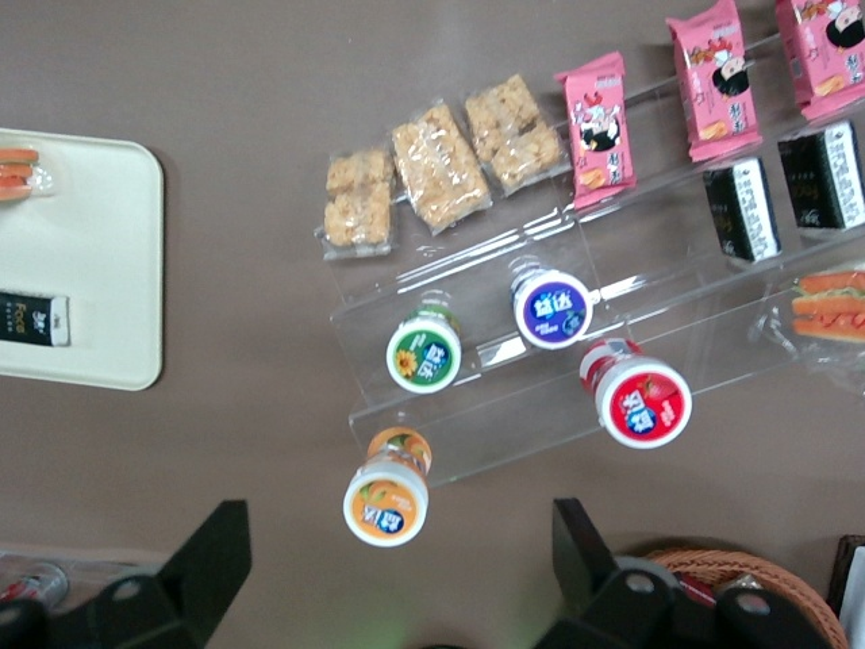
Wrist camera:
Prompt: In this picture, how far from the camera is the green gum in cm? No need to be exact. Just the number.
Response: 38

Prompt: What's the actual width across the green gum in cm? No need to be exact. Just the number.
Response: 6

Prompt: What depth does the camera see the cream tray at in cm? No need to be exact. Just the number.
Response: 56

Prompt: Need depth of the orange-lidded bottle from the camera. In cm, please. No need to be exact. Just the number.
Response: 34

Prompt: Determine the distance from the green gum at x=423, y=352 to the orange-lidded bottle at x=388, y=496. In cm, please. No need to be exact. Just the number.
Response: 10

